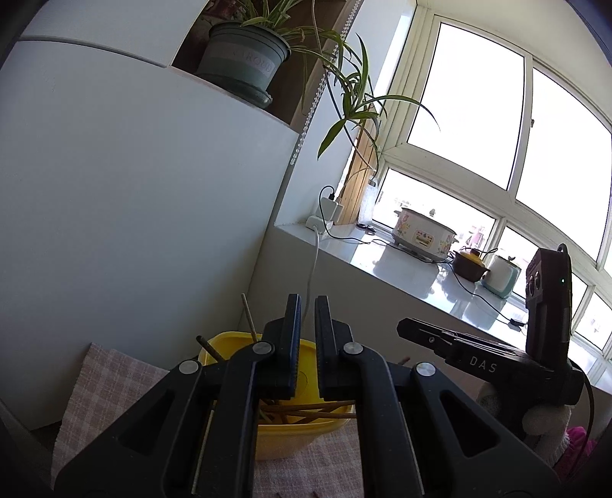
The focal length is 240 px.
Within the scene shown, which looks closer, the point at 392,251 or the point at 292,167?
the point at 292,167

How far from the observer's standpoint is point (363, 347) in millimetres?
79

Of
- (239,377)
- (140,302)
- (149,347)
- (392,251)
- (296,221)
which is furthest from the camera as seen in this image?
(392,251)

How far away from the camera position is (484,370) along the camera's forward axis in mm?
101

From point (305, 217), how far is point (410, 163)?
72.5 centimetres

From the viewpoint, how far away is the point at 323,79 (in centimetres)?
38.3

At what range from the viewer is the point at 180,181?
10.32 inches

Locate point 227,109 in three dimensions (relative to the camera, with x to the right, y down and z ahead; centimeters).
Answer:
(-10.5, -18.6, 26.6)

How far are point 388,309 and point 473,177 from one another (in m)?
0.935

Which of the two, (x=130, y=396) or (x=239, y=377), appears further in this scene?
(x=130, y=396)

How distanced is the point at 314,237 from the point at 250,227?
5.82 inches

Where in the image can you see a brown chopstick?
(249, 316)

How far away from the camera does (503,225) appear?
2.793ft

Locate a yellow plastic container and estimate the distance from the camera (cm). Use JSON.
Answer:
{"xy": [301, 433], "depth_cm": 14.7}

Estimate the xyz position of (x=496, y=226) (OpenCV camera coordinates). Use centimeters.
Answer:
(93.8, -10.2, 88.5)

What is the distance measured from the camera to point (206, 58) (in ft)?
0.800

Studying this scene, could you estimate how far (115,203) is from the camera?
0.631 feet

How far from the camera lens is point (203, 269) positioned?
0.379 m

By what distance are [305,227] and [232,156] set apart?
0.295 m
